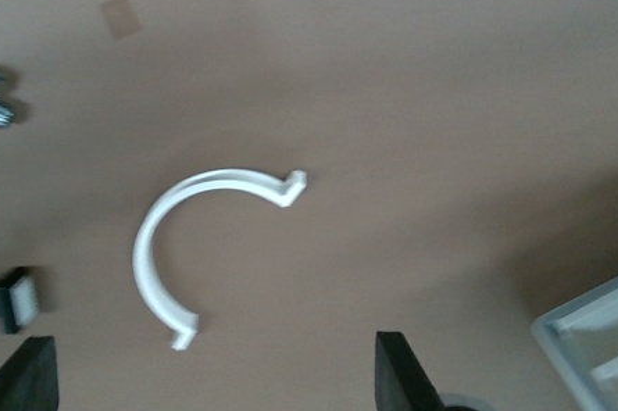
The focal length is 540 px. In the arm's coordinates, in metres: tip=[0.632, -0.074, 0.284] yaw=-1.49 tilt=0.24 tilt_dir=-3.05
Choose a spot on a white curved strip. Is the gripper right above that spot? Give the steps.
White curved strip: at (278, 190)
Spot straight below the gripper: (238, 100)
Offset right in the picture ≈ 0.031 m
Offset up in the picture ≈ -0.073 m
Picture right, in the arm's axes = (cos(yaw), sin(yaw)) = (cos(-1.49), sin(-1.49)) = (0.081, -0.997)
Picture up, in the arm's axes = (-sin(yaw), cos(yaw)) = (0.997, 0.081)
Move = offset right × picture right + offset up × picture up = 0.031 × (0.081, -0.997) + (-0.073) × (0.997, 0.081) = (-0.070, -0.037) m
New position = tip + move = (0.632, -0.074) + (-0.070, -0.037) = (0.562, -0.111) m
Distance to move = √((-0.070)² + (-0.037)²) = 0.079 m
Lined up (within 0.02 m)? 0.079 ≥ 0.02, so no
